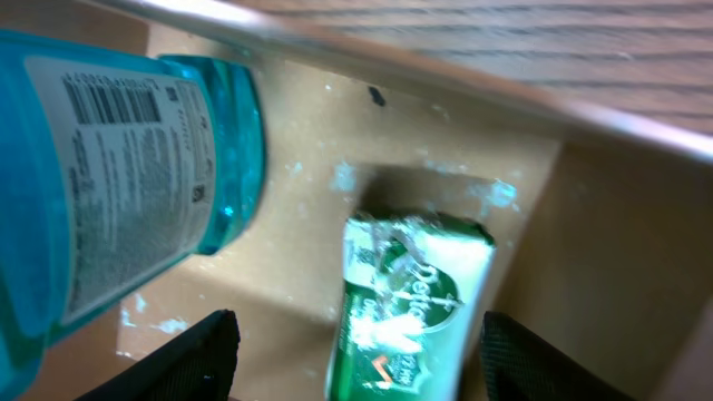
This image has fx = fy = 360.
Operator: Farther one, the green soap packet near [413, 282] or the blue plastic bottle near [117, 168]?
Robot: green soap packet
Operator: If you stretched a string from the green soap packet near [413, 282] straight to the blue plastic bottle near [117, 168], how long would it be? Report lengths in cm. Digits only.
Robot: 10.3
